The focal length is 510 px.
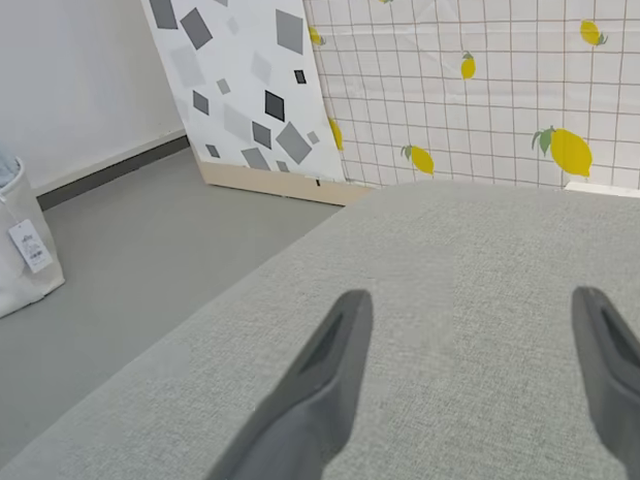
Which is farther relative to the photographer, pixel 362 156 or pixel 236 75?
pixel 236 75

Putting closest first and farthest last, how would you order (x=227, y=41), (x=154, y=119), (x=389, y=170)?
1. (x=389, y=170)
2. (x=227, y=41)
3. (x=154, y=119)

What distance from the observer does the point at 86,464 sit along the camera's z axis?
0.314m

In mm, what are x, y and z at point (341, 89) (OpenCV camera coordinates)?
(49, -344, 1200)

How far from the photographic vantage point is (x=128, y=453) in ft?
1.011

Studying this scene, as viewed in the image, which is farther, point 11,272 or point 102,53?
point 102,53

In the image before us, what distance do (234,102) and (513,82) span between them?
0.776m

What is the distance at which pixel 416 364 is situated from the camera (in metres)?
0.289

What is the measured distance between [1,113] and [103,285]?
0.726 m

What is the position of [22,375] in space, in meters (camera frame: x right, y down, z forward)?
(-0.539, 0.252, 1.064)

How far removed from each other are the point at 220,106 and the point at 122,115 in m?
0.604

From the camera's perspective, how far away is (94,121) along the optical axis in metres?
1.887

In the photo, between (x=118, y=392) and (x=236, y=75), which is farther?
(x=236, y=75)

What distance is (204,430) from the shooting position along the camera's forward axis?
0.986 ft

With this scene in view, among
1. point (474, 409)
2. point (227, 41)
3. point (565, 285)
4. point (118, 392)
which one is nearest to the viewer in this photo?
point (474, 409)

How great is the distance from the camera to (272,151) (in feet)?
4.773

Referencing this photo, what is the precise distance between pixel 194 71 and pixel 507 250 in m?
1.281

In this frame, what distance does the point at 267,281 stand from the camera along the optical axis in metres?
0.441

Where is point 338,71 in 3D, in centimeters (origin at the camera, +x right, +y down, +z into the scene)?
(4.1, -37.7, 118.3)

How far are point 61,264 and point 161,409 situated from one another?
4.122 feet

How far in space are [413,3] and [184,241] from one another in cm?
81.2

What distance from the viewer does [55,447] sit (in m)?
0.336

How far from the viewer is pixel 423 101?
1.075m
